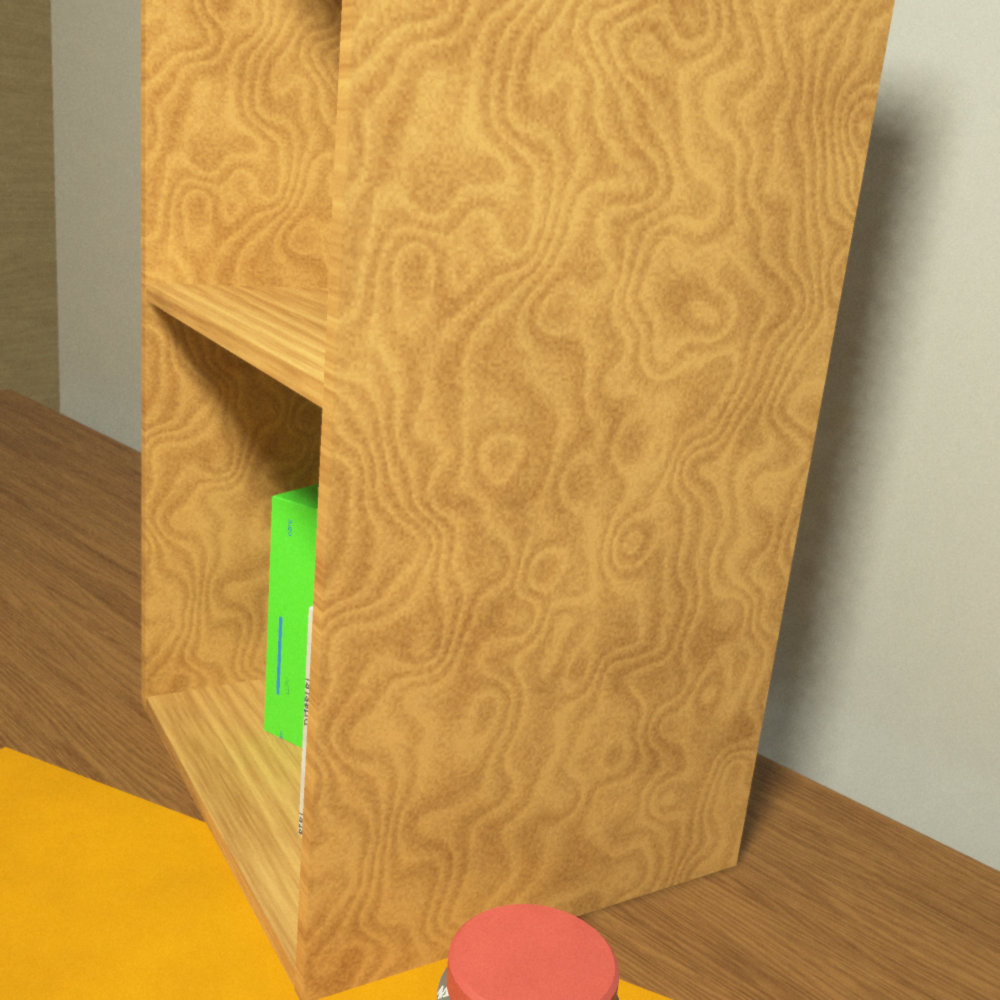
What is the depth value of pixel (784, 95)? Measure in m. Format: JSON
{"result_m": 0.52}
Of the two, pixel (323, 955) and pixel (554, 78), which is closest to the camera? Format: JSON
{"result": "pixel (554, 78)"}
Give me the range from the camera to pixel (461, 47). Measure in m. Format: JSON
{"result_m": 0.43}
